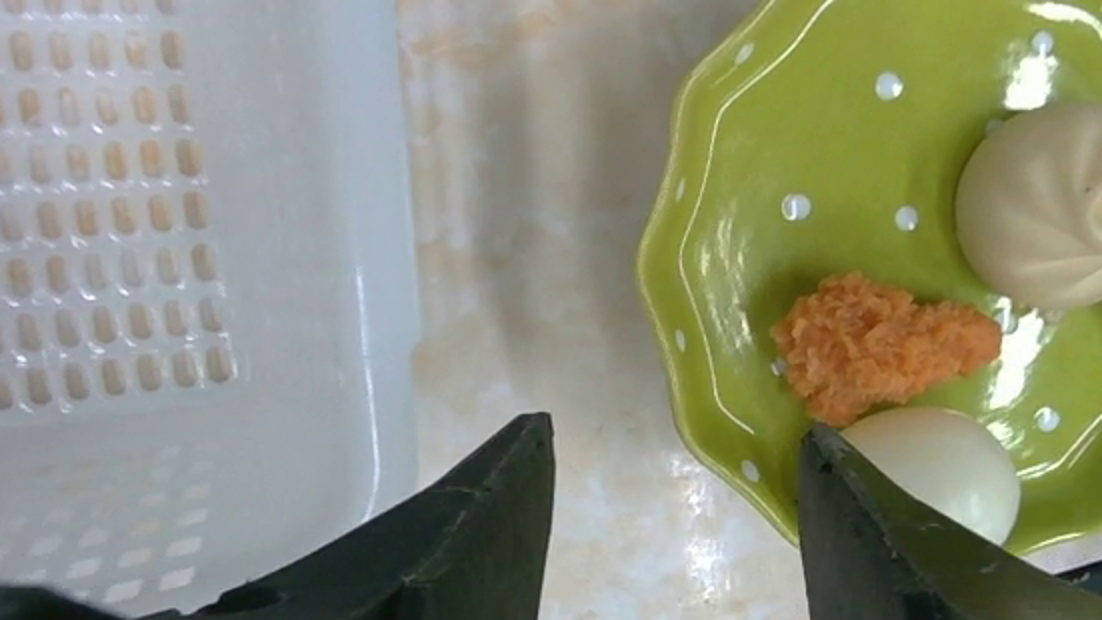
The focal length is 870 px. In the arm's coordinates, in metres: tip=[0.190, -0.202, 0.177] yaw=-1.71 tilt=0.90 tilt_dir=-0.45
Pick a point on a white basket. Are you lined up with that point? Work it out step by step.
White basket: pixel (115, 301)
Where the gripper would land, going straight down: (499, 374)
Gap right in the image ≈ -0.114 m
Gap up in the image ≈ 0.024 m
Image right, in the arm's axes = (cos(yaw), sin(yaw)) = (cos(-1.71), sin(-1.71)) = (-0.139, -0.990)
Image up, in the arm's axes = (-sin(yaw), cos(yaw)) = (0.990, -0.139)
Move = gap right × image right + gap up × image up = -0.114 × (-0.139, -0.990) + 0.024 × (0.990, -0.139) = (0.040, 0.110) m
New position = tip + move = (0.190, -0.202) + (0.040, 0.110) = (0.230, -0.092) m
Distance to move = √(0.040² + 0.110²) = 0.117 m
Lined up (within 0.02 m)? 0.117 ≥ 0.02, so no
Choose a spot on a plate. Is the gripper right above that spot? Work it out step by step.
Plate: pixel (969, 13)
Where the gripper would land, going straight down: (499, 374)
Gap right in the image ≈ 0.117 m
Gap up in the image ≈ 0.108 m
Image right, in the arm's axes = (cos(yaw), sin(yaw)) = (cos(-1.71), sin(-1.71)) = (-0.139, -0.990)
Image up, in the arm's axes = (-sin(yaw), cos(yaw)) = (0.990, -0.139)
Move = gap right × image right + gap up × image up = 0.117 × (-0.139, -0.990) + 0.108 × (0.990, -0.139) = (0.091, -0.131) m
New position = tip + move = (0.190, -0.202) + (0.091, -0.131) = (0.281, -0.333) m
Distance to move = √(0.091² + (-0.131)²) = 0.160 m
Lined up (within 0.02 m)? 0.160 ≥ 0.02, so no
